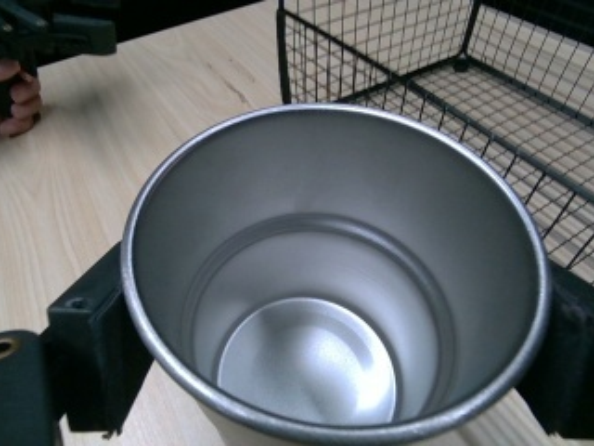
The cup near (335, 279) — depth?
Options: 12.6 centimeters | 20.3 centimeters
12.6 centimeters
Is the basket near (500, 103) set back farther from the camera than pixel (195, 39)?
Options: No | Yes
No
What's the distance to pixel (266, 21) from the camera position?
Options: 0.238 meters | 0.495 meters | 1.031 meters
0.495 meters
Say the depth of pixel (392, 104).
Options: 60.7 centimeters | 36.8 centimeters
36.8 centimeters
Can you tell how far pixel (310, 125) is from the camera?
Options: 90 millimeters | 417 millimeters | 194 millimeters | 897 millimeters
90 millimeters
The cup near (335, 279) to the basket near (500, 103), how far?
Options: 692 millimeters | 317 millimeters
317 millimeters
